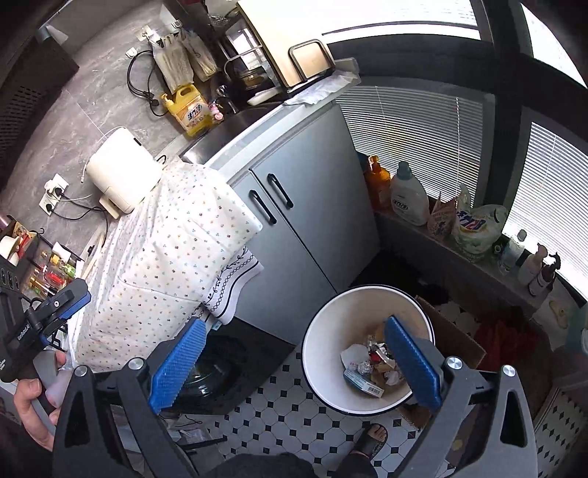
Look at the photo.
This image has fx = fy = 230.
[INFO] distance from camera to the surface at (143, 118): 66 centimetres
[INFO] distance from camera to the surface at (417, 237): 79 centimetres
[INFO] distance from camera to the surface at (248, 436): 91 centimetres
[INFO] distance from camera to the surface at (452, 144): 49 centimetres
